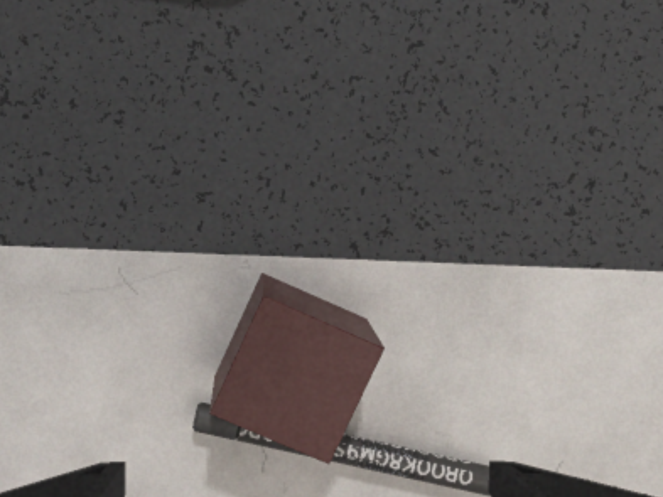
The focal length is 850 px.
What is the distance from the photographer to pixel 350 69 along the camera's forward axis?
254mm

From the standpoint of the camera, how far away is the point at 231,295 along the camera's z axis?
10.20 inches

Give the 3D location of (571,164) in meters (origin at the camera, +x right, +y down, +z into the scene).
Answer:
(0.073, -0.026, 0.264)

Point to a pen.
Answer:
[368,455]

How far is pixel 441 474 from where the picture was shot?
26.4cm

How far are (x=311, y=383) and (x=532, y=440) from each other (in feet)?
0.285

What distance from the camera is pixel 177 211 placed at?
25.5cm

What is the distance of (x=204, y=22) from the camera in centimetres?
24.8

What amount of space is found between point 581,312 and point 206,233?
0.390 ft

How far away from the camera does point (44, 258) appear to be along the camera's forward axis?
0.252m

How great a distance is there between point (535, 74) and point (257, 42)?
3.31 inches

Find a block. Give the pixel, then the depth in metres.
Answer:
(296, 369), 0.227 metres

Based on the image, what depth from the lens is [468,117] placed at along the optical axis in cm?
25.9

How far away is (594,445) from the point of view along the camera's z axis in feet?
0.909

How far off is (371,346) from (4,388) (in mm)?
117

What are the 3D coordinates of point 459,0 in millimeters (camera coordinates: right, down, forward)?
(38, -73, 254)
